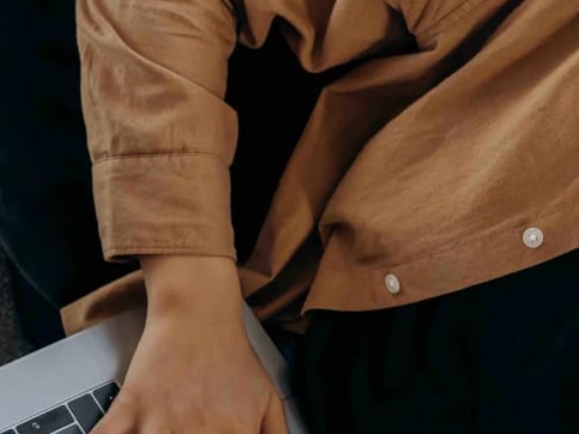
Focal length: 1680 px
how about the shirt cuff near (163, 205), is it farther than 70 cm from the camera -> yep
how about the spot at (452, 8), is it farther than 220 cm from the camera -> nope
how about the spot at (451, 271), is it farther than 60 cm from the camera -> yep
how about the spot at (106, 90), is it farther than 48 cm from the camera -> yep
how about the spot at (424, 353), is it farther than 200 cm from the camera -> nope
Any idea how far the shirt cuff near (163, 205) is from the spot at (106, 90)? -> 7.9 cm
